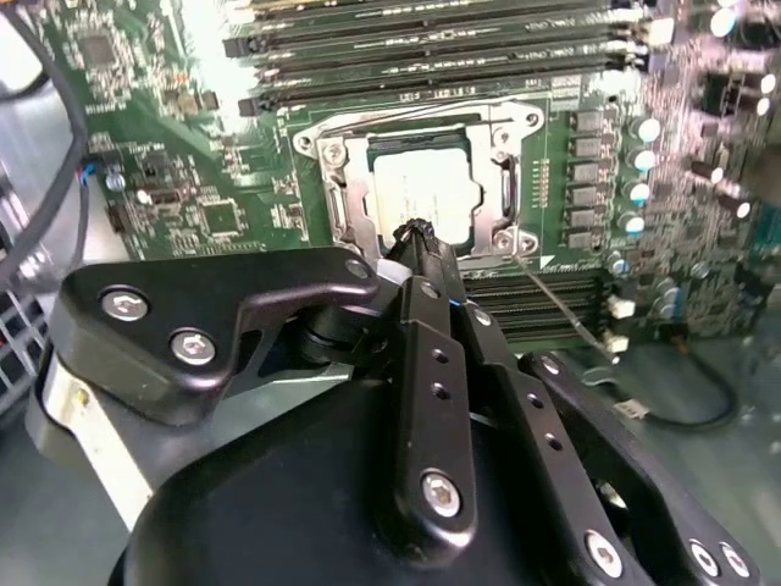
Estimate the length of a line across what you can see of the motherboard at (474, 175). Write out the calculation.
Real span ≈ 28.4 cm
Edge pixels: (99, 175), (745, 175)
Apparent span = 745 - 99 = 646 px
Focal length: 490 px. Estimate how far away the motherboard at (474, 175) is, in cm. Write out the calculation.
Depth = focal length * real span / apparent span = 490 * 28.4 / 646 = 21.5 cm
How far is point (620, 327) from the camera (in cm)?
22.9
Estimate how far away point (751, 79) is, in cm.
18.3
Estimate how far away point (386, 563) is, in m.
0.06
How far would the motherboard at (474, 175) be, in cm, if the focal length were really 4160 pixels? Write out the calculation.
Depth = focal length * real span / apparent span = 4160 * 28.4 / 646 = 182.9 cm
